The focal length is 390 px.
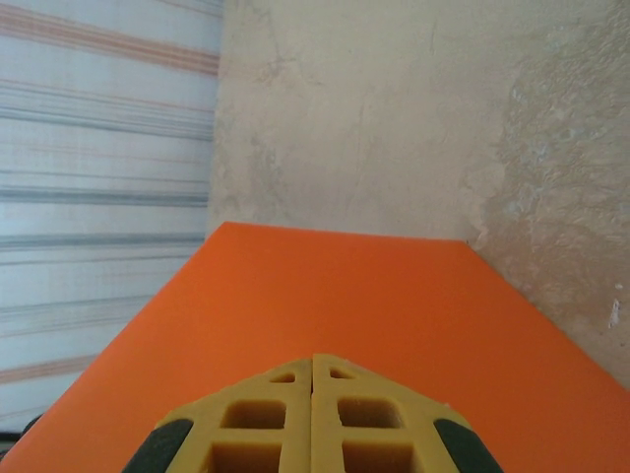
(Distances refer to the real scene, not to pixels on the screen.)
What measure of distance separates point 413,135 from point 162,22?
48.9 centimetres

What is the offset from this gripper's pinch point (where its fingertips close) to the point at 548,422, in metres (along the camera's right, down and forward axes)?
(0.073, 0.024, 0.025)

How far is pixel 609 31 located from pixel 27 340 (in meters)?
0.783

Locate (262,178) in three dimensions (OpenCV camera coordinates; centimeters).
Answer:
(-6.0, -6.5, 46.0)

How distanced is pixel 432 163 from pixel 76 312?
63.9 centimetres

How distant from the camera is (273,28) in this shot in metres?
0.429

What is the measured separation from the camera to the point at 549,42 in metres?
0.184

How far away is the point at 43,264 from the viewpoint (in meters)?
0.592

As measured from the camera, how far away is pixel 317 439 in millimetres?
58

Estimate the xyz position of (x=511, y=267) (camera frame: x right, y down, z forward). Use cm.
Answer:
(10.4, 1.8, 20.3)

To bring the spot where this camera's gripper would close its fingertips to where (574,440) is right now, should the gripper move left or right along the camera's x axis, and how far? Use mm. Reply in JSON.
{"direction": "right", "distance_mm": 78}

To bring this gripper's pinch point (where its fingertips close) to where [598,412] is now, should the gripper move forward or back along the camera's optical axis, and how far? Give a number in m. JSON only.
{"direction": "forward", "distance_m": 0.037}

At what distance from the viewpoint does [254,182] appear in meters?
0.477

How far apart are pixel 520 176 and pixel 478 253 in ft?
0.154

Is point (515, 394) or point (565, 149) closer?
point (515, 394)

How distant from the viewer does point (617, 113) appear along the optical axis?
162 mm

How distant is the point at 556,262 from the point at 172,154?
0.586m

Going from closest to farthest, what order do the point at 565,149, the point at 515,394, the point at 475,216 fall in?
1. the point at 515,394
2. the point at 565,149
3. the point at 475,216

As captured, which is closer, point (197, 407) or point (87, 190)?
point (197, 407)

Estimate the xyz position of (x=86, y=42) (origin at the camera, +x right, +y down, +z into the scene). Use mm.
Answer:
(-312, -263, 530)

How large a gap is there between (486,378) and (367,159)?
0.659 ft

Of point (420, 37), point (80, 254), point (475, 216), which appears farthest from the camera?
point (80, 254)

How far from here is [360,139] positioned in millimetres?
304

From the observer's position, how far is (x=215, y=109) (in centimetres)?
59.8

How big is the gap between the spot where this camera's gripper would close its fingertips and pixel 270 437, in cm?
3.5

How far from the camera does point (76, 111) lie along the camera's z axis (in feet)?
1.804
